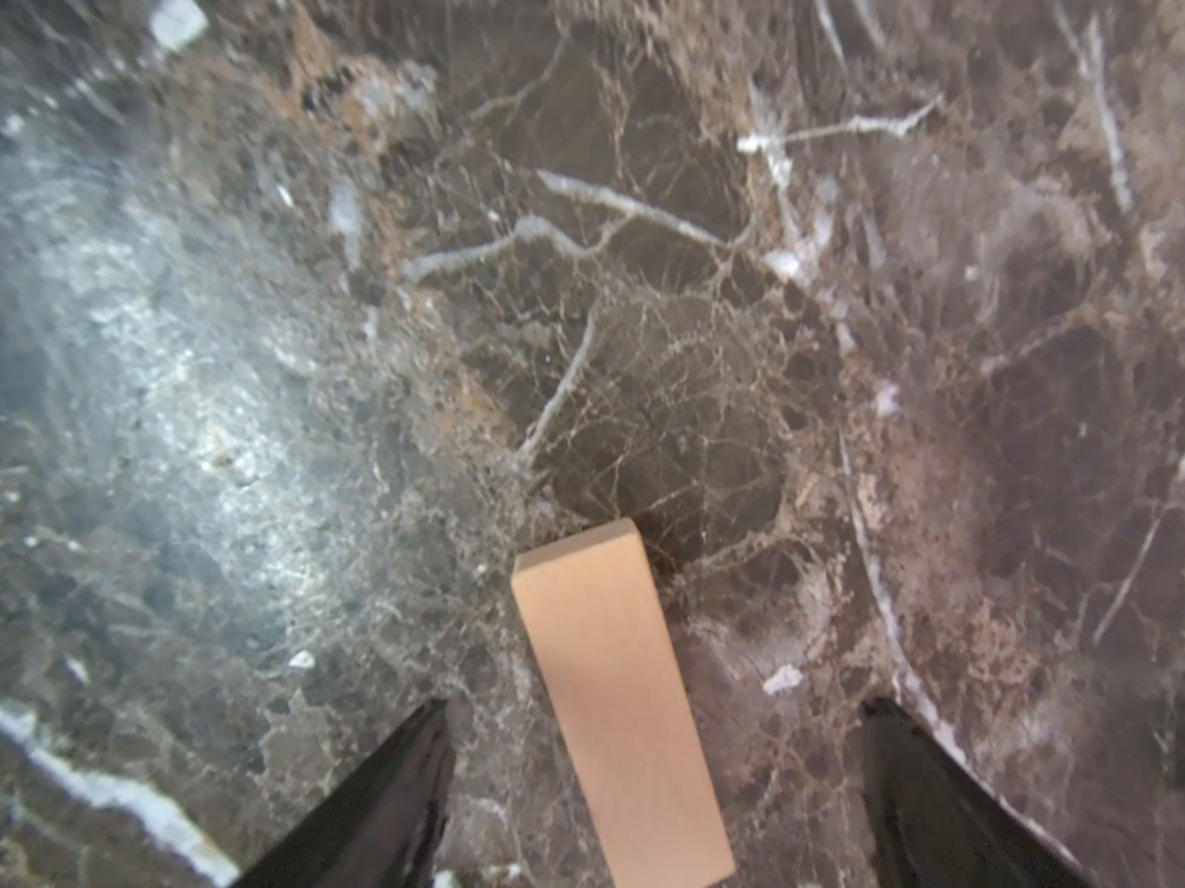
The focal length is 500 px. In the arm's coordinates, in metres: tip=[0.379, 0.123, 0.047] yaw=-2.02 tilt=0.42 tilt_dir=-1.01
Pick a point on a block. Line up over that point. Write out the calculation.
Block: at (583, 584)
Where the gripper would land: (638, 673)
Error right in the image ~ -0.012 m
Error up in the image ~ 0.020 m
Image right, in the arm's axes = (cos(yaw), sin(yaw)) = (cos(-2.02), sin(-2.02)) = (-0.434, -0.901)
Image up, in the arm's axes = (-sin(yaw), cos(yaw)) = (0.901, -0.434)
Move = error right * image right + error up * image up = -0.012 * (-0.434, -0.901) + 0.020 * (0.901, -0.434) = (0.023, 0.002) m
Target = tip + move = (0.379, 0.123) + (0.023, 0.002) = (0.402, 0.125) m
Distance to move = sqrt(0.023**2 + 0.002**2) = 0.023 m
Already lined up (within 0.02 m)? 0.023 >= 0.02, so no
